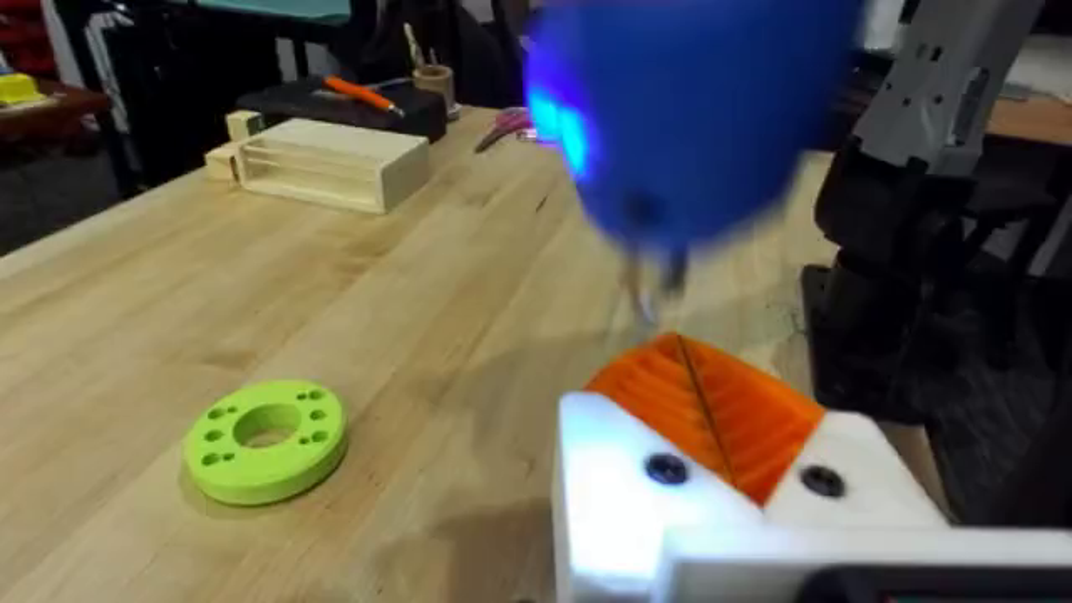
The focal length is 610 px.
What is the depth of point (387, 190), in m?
0.648
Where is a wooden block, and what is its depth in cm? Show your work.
Position in the image: (340, 166)
Opposite edges: (239, 152), (426, 179)
Size in the image = √((426 - 239)² + (179 - 152)²) = 189 px
Real size ≈ 20.9 cm
Depth = focal length × real size / size in the image = 610 × 20.9 / 189 = 67.5 cm
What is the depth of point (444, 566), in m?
0.309
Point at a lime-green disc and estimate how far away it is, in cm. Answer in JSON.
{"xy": [265, 441], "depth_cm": 37.1}
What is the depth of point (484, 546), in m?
0.320
